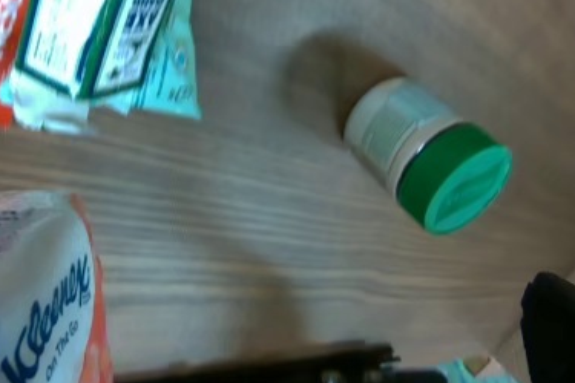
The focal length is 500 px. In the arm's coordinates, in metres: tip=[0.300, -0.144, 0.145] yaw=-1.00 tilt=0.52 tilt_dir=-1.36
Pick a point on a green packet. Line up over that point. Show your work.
Green packet: at (129, 65)
Spot straight below the gripper: (126, 72)
Error right in the image ≈ 0.002 m
Error up in the image ≈ 0.001 m
Image right, in the arm's axes = (cos(yaw), sin(yaw)) = (cos(-1.00), sin(-1.00)) = (0.540, -0.841)
Image up, in the arm's axes = (-sin(yaw), cos(yaw)) = (0.841, 0.540)
Move = error right × image right + error up × image up = 0.002 × (0.540, -0.841) + 0.001 × (0.841, 0.540) = (0.002, -0.001) m
Target = tip + move = (0.300, -0.144) + (0.002, -0.001) = (0.302, -0.145) m
Distance to move = √(0.002² + (-0.001)²) = 0.002 m
Lined up already (within 0.02 m)? 0.002 < 0.02, so yes
